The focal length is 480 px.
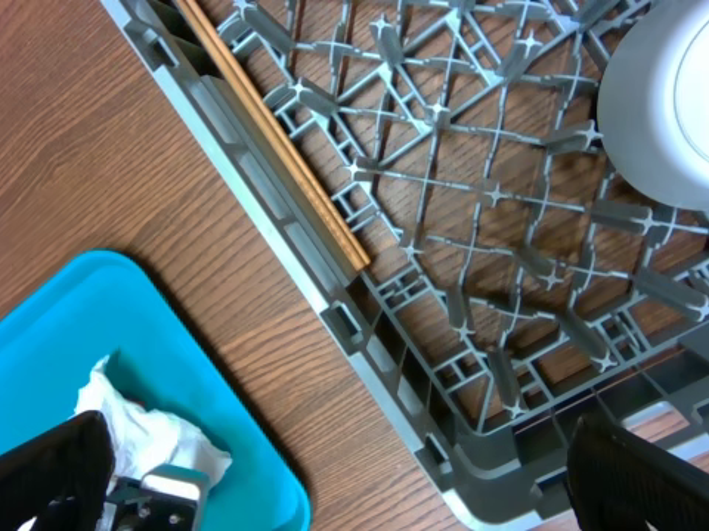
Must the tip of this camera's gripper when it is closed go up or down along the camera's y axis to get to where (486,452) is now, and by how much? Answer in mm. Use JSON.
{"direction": "down", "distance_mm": 92}

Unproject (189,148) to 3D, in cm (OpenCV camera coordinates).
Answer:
(-12.8, -9.1, 36.6)

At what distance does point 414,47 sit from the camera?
1.063 ft

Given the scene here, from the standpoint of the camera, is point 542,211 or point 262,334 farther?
point 262,334

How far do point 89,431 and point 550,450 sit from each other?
0.286 metres

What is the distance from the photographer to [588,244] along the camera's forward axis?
0.330 m

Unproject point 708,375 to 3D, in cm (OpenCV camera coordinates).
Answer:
(20.5, 6.4, 28.2)

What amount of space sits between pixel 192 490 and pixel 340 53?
0.308 meters

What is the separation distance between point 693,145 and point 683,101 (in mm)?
21

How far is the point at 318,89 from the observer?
1.080 ft

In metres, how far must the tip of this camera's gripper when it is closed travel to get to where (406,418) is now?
0.183

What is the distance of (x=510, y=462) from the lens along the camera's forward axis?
1.000ft

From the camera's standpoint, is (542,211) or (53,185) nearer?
(542,211)

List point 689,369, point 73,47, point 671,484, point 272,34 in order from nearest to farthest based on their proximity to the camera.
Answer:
point 671,484, point 689,369, point 272,34, point 73,47

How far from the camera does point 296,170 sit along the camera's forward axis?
0.337m

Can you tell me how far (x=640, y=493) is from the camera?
0.247 ft

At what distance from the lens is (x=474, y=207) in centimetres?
34.0

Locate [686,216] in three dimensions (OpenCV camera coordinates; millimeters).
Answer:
(214, -32, 315)

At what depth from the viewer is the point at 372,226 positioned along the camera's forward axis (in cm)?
35.3

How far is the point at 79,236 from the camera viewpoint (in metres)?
0.397

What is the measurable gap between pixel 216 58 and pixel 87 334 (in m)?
0.260

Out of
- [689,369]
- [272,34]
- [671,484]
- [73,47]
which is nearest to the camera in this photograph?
[671,484]

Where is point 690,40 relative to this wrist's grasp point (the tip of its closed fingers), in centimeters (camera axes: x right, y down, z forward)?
(15.0, -13.3, 11.7)

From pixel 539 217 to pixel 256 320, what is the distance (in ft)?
0.741

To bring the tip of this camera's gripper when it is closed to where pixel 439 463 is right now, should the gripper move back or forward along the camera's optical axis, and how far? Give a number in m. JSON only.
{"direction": "forward", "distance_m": 0.187}

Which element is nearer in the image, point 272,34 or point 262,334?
point 272,34

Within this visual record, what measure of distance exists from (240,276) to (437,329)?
0.522 feet
